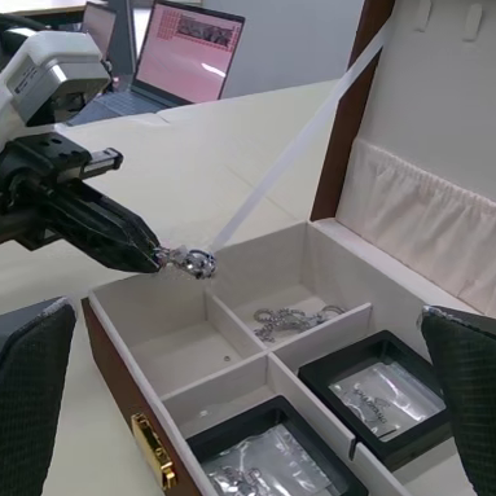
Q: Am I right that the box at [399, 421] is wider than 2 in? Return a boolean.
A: true
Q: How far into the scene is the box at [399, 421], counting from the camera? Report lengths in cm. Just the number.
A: 26.2
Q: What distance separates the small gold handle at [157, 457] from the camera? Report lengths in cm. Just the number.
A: 21.4
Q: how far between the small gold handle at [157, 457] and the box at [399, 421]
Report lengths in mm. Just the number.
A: 130
